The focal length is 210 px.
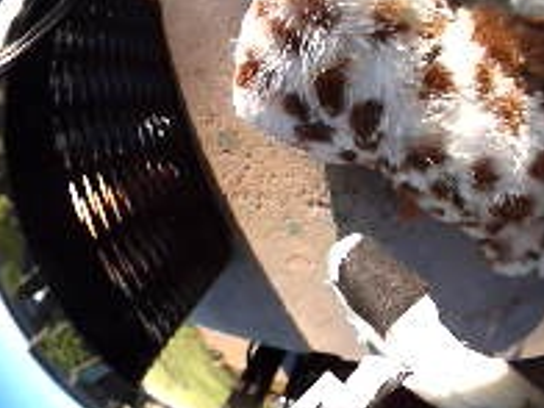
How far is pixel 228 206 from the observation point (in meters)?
0.19

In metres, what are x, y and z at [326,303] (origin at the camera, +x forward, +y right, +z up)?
(0.188, 0.052, -0.098)

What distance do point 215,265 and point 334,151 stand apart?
14.0 centimetres

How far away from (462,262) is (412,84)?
5.82 inches

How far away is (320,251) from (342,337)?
4.84 inches

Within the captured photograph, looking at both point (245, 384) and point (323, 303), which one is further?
point (245, 384)

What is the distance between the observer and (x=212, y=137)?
17.0 centimetres

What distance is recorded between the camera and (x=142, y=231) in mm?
121

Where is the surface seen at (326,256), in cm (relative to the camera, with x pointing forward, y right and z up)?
(16.6, 4.4, -4.3)

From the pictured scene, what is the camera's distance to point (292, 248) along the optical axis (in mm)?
177

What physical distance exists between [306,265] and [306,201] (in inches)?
2.40

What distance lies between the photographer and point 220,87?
15.2cm

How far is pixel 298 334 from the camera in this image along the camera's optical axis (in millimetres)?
230

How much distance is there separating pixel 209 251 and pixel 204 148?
0.09m

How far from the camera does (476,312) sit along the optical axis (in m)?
0.12

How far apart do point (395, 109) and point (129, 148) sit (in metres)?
0.15

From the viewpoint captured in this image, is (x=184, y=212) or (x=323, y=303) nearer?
(x=184, y=212)

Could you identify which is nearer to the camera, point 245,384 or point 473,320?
point 473,320

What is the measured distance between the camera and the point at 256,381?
0.29m

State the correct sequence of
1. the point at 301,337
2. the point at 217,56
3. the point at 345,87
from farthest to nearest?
the point at 301,337
the point at 217,56
the point at 345,87

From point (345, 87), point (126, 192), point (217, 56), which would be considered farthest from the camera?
point (217, 56)

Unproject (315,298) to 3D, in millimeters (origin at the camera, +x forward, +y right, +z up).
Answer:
(191, 41, -93)

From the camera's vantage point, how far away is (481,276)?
10.8 cm
